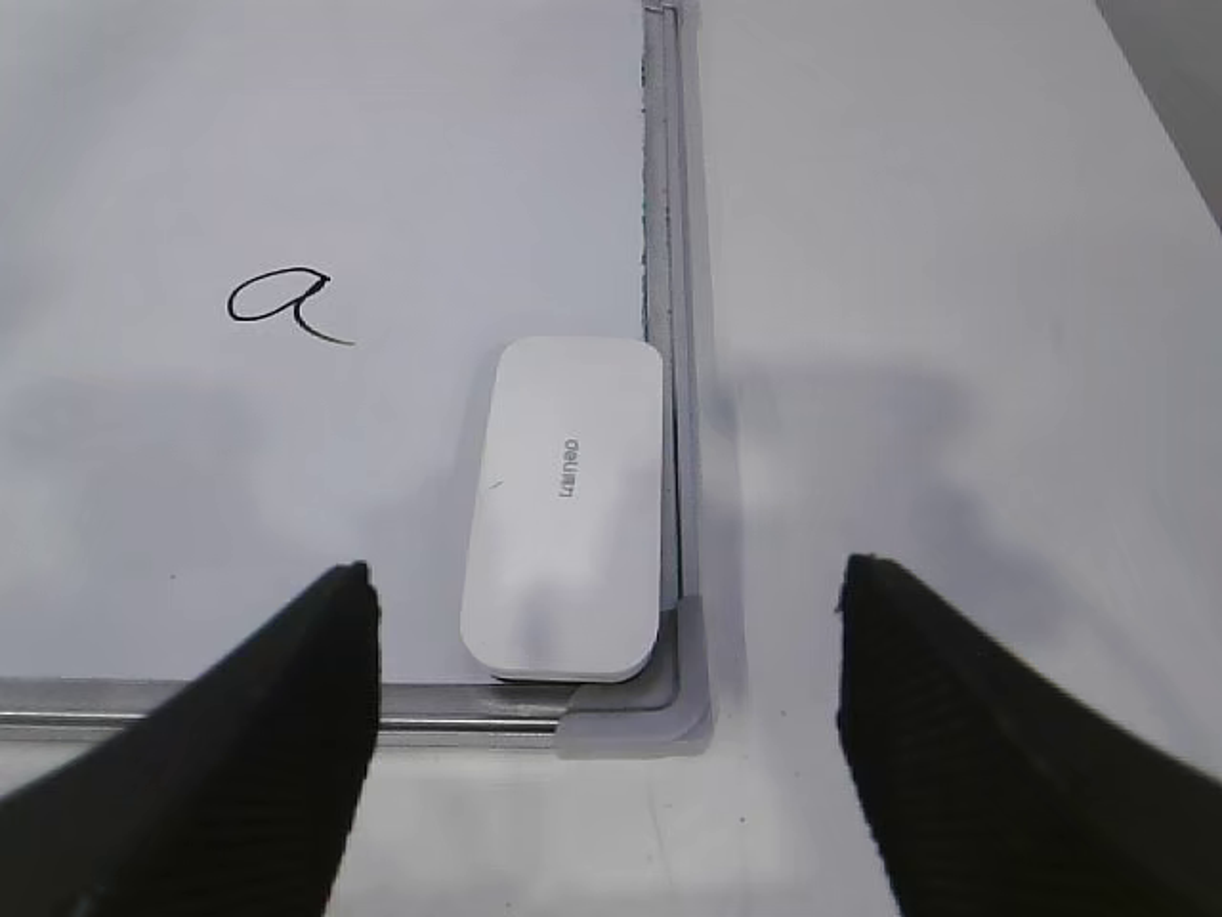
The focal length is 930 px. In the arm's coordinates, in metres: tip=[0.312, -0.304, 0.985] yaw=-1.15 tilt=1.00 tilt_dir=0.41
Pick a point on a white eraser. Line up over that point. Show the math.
White eraser: pixel (566, 526)
Going straight down, the gripper lands at: (580, 852)
Error right in the picture ≈ -0.005 m
Error up in the picture ≈ 0.089 m
Picture right, in the arm's axes = (cos(yaw), sin(yaw)) = (cos(-1.15), sin(-1.15)) = (0.408, -0.913)
Picture up, in the arm's axes = (-sin(yaw), cos(yaw)) = (0.913, 0.408)
Move = error right · picture right + error up · picture up = -0.005 · (0.408, -0.913) + 0.089 · (0.913, 0.408) = (0.079, 0.041) m
New position = tip + move = (0.312, -0.304) + (0.079, 0.041) = (0.391, -0.263) m
Length of the move = √(0.079² + 0.041²) = 0.089 m
Lined up before moving (within 0.02 m)? 0.089 ≥ 0.02, so no
